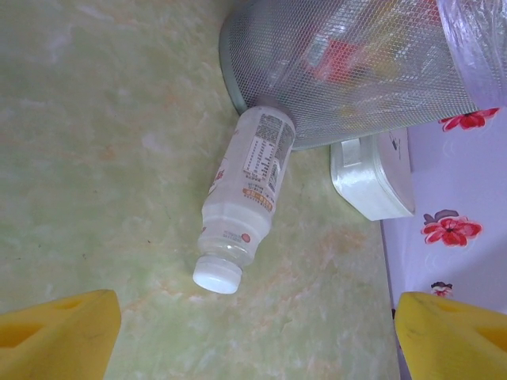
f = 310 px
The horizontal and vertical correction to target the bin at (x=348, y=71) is 0.09 metres to the right and 0.02 metres up.
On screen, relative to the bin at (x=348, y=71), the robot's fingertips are lower.
